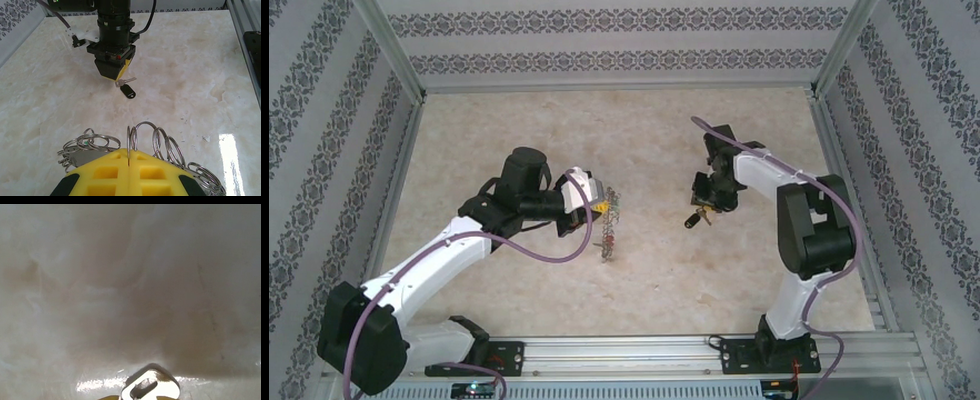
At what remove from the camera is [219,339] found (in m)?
0.09

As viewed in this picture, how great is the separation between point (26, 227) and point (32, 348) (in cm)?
5.7

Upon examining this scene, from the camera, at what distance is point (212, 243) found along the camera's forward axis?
84mm

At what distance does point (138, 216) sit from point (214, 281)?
0.120ft

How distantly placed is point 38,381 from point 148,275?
0.08 meters

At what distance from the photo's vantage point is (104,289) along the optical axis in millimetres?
99

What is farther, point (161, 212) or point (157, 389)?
point (157, 389)

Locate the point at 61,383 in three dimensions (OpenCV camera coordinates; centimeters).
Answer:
(-3.5, 4.2, 11.9)

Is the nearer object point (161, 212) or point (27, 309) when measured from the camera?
point (161, 212)

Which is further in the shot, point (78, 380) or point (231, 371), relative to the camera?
point (78, 380)

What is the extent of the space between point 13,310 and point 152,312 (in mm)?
66

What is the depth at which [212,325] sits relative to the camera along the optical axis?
92 mm

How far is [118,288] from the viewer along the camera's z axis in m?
0.10

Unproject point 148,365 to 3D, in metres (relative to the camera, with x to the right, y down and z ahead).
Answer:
(0.008, 0.028, 0.104)

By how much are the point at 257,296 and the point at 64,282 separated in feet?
0.25

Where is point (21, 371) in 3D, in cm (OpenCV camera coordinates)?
(-5.7, 3.7, 12.3)

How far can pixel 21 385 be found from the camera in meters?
0.13

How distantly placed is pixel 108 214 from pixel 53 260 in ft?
0.10

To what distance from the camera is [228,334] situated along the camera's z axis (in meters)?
0.09

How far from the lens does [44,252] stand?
0.330 feet

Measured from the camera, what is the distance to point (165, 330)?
9.8 centimetres
